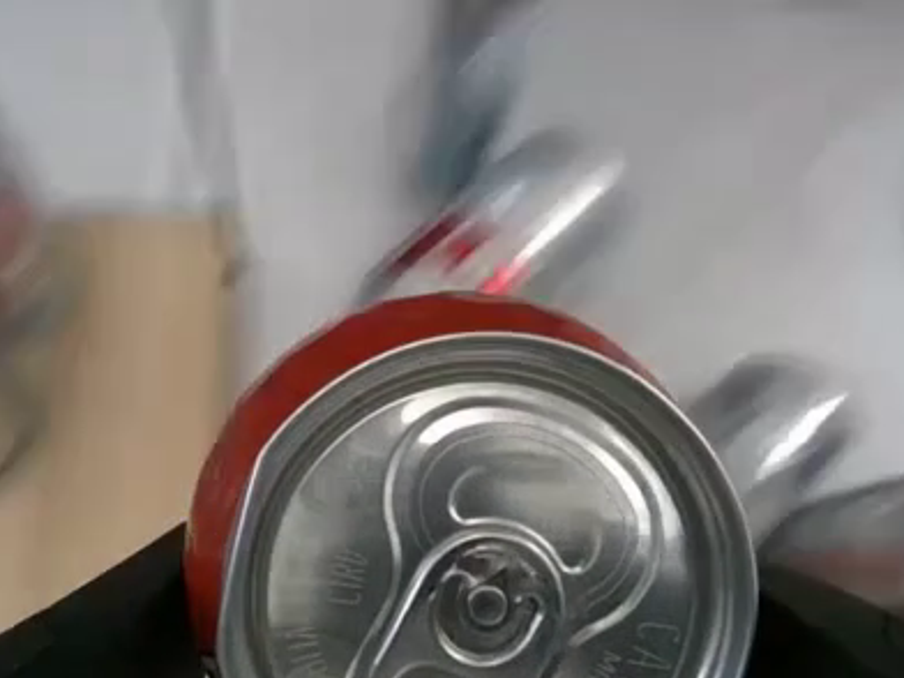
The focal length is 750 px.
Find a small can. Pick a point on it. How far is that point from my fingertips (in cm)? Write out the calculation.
Where the fingertips would meet: pixel (421, 553), depth ≈ 11.0 cm
Small can: pixel (471, 566), depth ≈ 7.3 cm
Forward = object depth - fingertip depth = 7.3 - 11.0 = -3.7 cm
Right of the fingertips ≈ 0.2 cm
Down from the fingertips ≈ -0.5 cm
Straight-line distance = √(forward² + right² + down²) = √((-3.7)² + 0.2² + (-0.5)²) = 3.7 cm
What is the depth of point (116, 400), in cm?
29.4
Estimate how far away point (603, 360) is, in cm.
7.5
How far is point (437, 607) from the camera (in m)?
0.07
